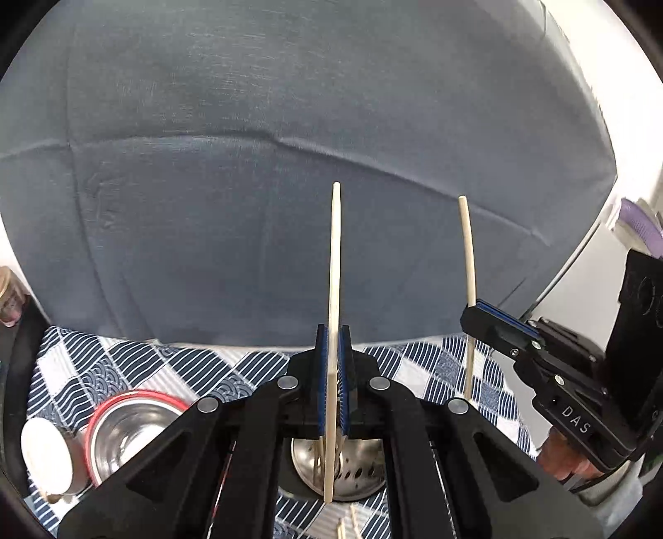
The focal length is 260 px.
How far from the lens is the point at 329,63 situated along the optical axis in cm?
13.9

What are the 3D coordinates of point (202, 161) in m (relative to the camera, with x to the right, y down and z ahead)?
(-0.100, -0.085, 0.168)

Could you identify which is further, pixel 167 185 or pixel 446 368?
pixel 446 368

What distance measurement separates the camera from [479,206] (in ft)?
0.888

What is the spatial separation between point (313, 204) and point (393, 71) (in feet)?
0.448

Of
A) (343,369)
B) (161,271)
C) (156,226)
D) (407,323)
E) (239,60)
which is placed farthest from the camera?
(407,323)

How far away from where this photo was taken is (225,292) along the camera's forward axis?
10.96 inches

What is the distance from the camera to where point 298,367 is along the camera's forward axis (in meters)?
0.091

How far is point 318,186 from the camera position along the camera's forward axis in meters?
0.211

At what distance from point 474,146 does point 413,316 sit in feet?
0.996

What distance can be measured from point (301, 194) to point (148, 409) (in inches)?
11.93

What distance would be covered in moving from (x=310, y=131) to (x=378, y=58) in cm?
8.1

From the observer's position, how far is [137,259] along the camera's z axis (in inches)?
8.36

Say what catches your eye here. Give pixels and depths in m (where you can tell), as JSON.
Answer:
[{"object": "red-rimmed steel bowl", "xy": [133, 431]}, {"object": "counter", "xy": [174, 373], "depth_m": 0.302}, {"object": "white cup", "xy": [46, 456]}, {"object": "blue-and-white patterned cloth", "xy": [419, 369], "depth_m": 0.465}, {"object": "perforated steel utensil holder", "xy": [356, 464]}]

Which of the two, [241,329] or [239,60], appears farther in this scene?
[241,329]

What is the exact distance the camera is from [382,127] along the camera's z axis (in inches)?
7.21

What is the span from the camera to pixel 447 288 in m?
0.388

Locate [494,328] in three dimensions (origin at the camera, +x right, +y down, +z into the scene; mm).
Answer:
(93, 33, 121)
